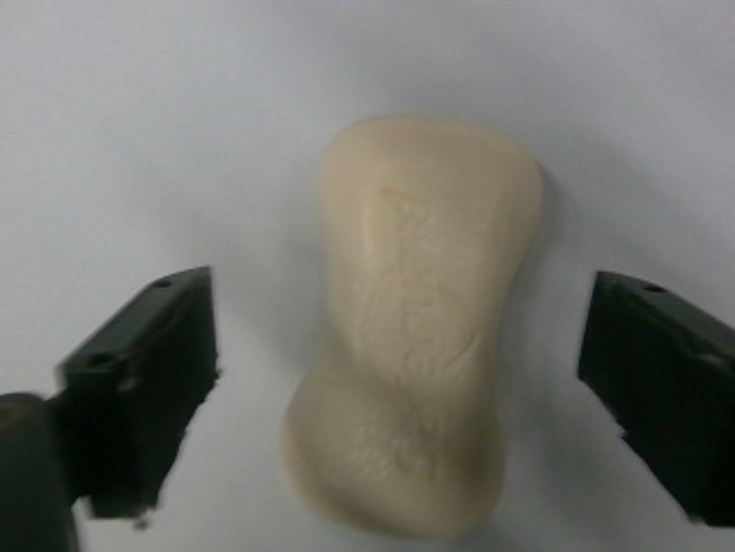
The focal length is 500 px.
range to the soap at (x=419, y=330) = 102 millimeters
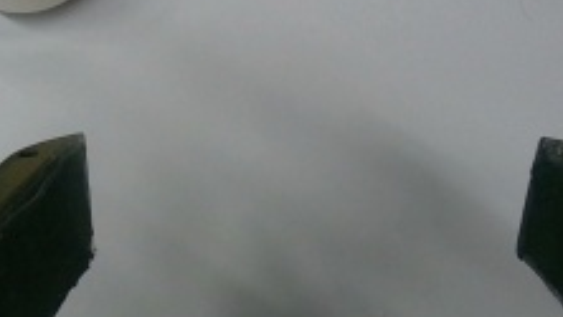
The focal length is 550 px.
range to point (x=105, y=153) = 164 millimeters
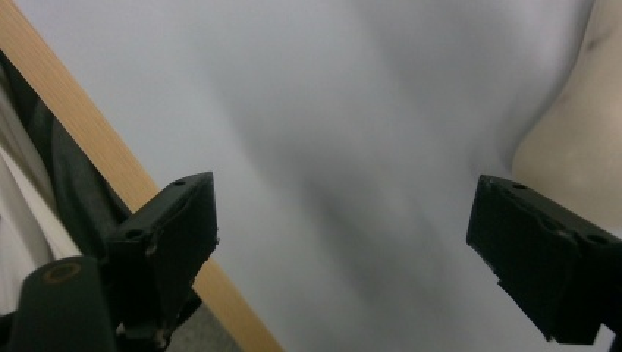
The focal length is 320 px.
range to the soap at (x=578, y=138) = 113 millimeters
